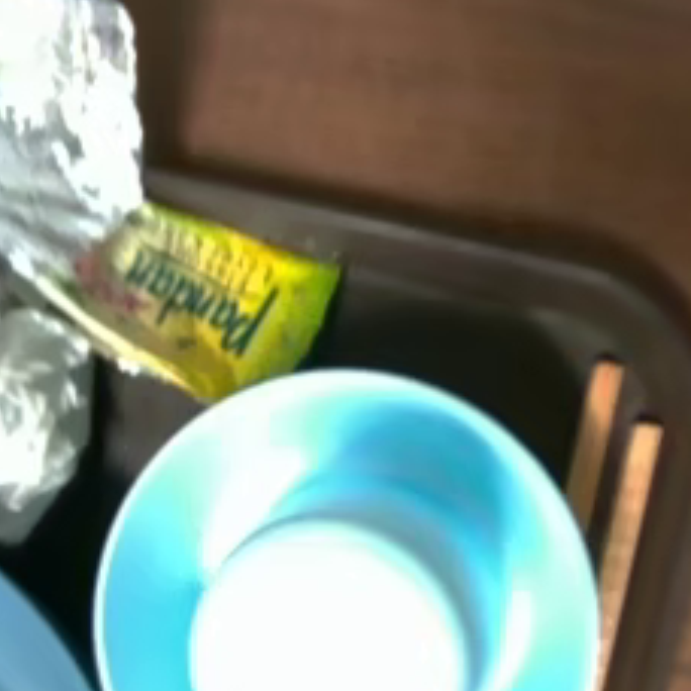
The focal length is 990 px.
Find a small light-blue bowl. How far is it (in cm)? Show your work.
Location: (322, 437)
Opposite edges: (95, 627), (595, 627)
Apparent span = 595 - 95 = 500 px
True span ~ 12.0 cm
Depth = focal length * true span / apparent span = 990 * 12.0 / 500 = 23.8 cm
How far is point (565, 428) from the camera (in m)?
0.28
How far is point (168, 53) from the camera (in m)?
0.31
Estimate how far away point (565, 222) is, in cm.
28.6
